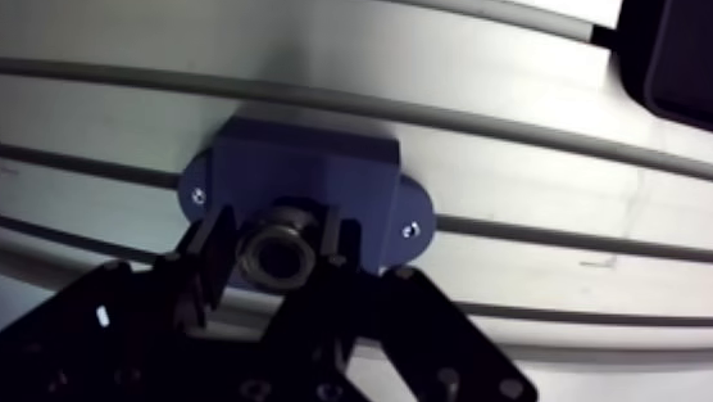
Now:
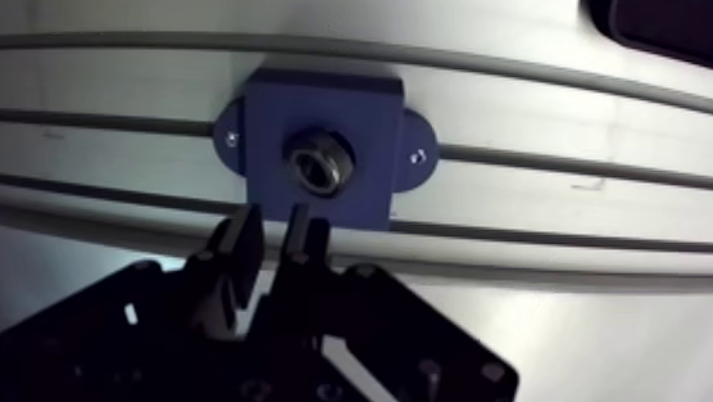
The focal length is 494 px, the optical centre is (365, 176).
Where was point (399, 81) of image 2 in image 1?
[395, 143]
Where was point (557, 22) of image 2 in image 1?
[581, 82]
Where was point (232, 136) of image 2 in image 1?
[199, 193]
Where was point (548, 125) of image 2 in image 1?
[560, 197]
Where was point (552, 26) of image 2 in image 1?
[575, 87]
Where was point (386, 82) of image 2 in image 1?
[380, 145]
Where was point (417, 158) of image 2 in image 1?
[410, 232]
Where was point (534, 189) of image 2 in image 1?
[538, 265]
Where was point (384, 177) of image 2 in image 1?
[371, 253]
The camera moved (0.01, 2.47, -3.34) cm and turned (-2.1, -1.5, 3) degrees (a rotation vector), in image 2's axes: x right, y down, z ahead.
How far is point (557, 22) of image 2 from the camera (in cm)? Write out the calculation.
Same point in image 1: (581, 82)
Lens distortion: too large to triangulate
Depth by eye ≈ 22.5 cm
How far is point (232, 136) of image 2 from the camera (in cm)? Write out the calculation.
Same point in image 1: (199, 193)
Lens distortion: too large to triangulate
Depth by eye ≈ 25.1 cm
